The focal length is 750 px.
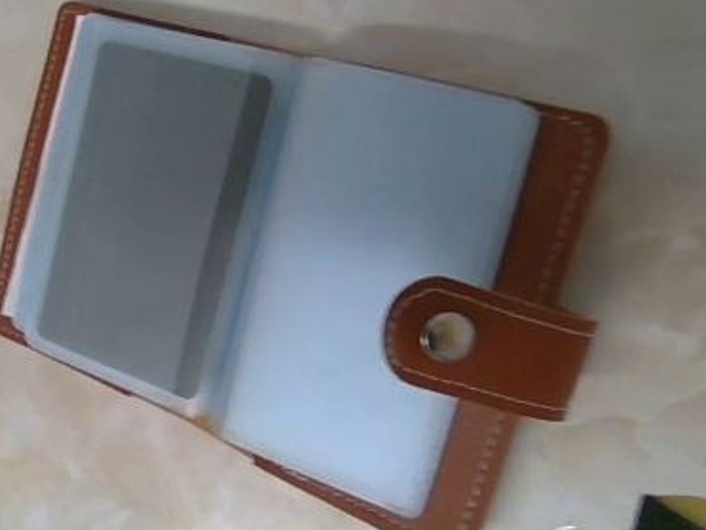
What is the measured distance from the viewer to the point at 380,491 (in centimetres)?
17.3

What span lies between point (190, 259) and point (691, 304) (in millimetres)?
117

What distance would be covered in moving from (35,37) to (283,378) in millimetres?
135

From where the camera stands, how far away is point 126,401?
214mm

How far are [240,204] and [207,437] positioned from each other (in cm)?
6.7

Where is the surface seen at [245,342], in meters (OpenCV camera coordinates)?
(-0.027, 0.019, 0.185)

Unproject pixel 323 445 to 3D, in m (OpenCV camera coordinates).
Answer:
(-0.007, 0.042, 0.177)

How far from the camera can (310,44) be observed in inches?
7.58

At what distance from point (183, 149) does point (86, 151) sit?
3.2 cm

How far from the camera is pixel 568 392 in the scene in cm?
15.3

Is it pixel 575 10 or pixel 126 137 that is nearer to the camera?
pixel 575 10

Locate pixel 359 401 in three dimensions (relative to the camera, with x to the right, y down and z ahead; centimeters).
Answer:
(0.1, 3.1, 17.4)

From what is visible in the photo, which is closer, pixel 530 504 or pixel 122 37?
pixel 530 504

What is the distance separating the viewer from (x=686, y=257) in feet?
0.543

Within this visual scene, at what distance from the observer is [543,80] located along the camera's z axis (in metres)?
0.174

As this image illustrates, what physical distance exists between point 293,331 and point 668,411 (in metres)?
0.084

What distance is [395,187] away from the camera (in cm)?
16.8

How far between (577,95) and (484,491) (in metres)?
0.090

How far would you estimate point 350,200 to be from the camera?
0.565 ft

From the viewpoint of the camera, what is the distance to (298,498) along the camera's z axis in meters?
0.196

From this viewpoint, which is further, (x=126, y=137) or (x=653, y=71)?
(x=126, y=137)
